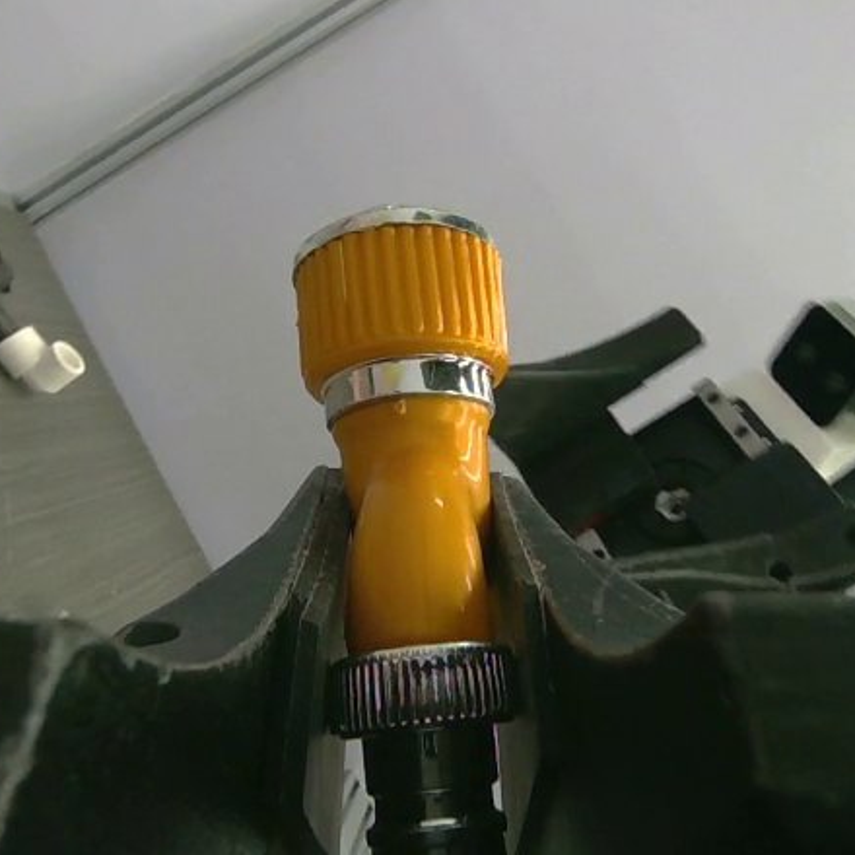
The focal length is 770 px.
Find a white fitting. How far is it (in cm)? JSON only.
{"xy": [45, 364], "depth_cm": 63.6}
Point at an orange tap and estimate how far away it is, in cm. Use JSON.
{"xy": [405, 358], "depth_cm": 12.4}
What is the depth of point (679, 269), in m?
0.78
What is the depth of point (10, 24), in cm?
61.8
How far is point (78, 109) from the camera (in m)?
0.76
